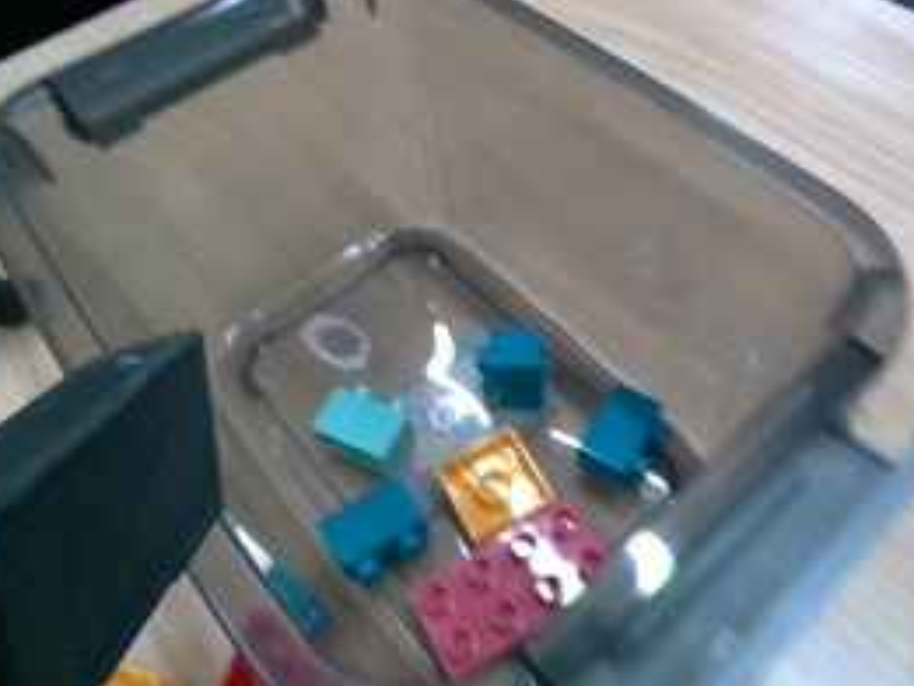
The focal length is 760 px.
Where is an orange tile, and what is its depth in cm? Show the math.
Position in the image: (492, 477)
Edge pixels: (452, 507), (534, 461)
Apparent size = √((534 − 452)² + (507 − 461)²) = 94 px
Real size ≈ 3.3 cm
Depth = focal length × real size / apparent size = 760 × 3.3 / 94 = 26.7 cm
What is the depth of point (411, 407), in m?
0.303
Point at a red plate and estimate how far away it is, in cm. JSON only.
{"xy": [516, 568], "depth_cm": 24.8}
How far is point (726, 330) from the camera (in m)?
0.239
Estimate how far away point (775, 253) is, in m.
0.201
